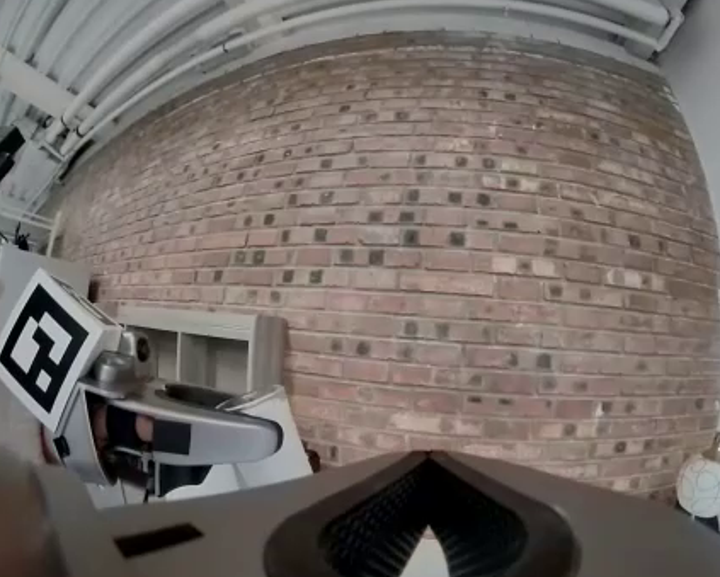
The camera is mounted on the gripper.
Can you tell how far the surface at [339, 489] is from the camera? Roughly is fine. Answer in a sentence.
The surface at [339, 489] has a depth from the camera of 7 centimetres.
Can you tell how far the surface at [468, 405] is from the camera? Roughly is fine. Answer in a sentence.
The surface at [468, 405] has a depth from the camera of 53 centimetres.
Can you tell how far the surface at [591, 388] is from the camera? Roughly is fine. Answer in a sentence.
The surface at [591, 388] has a depth from the camera of 43 centimetres.
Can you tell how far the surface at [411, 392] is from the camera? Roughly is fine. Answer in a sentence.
The surface at [411, 392] has a depth from the camera of 58 centimetres.
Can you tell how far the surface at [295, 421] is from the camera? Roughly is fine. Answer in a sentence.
The surface at [295, 421] has a depth from the camera of 66 centimetres.
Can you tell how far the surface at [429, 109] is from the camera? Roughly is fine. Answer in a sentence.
The surface at [429, 109] has a depth from the camera of 73 centimetres.
